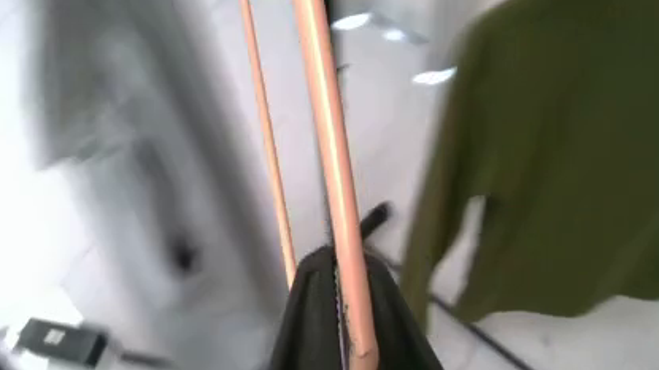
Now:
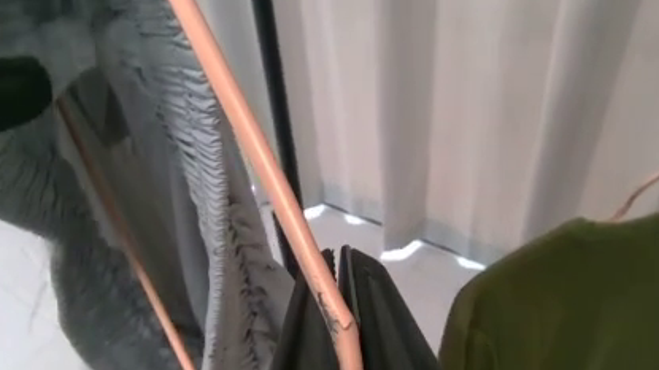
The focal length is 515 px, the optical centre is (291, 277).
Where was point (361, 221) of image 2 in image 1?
[402, 37]
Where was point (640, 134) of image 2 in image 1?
out of view
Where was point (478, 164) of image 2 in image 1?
out of view
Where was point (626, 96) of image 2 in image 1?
out of view
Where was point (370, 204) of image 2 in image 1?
[416, 17]
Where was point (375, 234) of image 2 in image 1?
[415, 53]
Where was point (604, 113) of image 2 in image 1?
out of view
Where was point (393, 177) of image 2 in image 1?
out of view
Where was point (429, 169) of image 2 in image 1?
out of view
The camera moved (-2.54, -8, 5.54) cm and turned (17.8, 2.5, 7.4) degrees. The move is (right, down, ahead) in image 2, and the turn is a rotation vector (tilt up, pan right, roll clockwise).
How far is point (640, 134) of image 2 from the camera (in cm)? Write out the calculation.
In image 1: out of view, so can't triangulate
Depth by eye ≈ 105.0 cm
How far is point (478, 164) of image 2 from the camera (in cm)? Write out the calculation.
In image 1: out of view, so can't triangulate
Depth by eye ≈ 136.2 cm
